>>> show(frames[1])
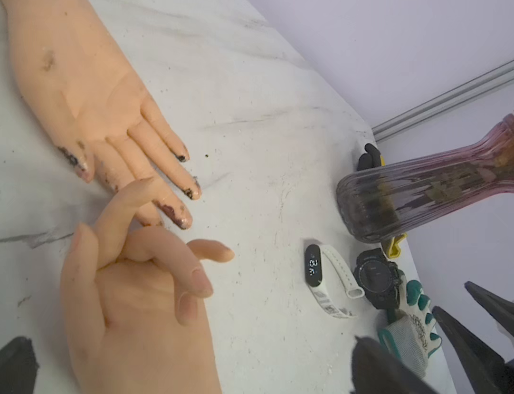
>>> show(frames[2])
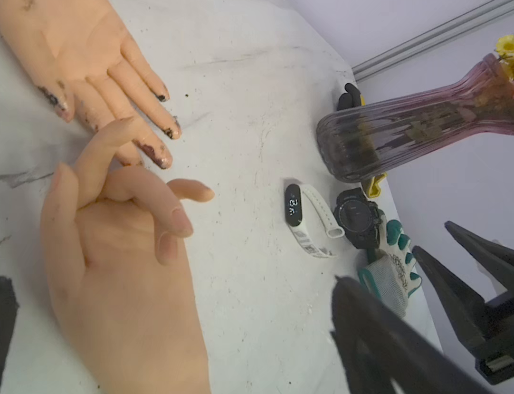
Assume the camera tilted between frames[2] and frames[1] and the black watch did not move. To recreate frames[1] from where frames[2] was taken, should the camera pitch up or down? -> up
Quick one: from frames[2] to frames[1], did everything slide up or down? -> down
